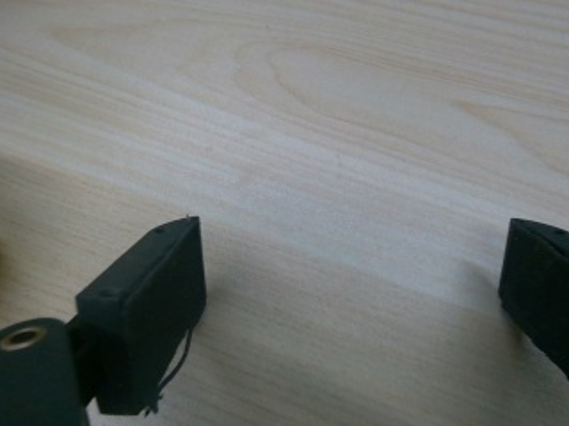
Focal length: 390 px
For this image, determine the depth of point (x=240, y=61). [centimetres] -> 14.7 cm
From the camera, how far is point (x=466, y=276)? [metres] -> 0.102 m
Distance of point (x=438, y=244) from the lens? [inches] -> 4.2 in
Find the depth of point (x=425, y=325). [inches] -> 3.8 in
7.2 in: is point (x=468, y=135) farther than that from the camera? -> no
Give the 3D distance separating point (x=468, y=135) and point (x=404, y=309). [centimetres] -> 6.4 cm
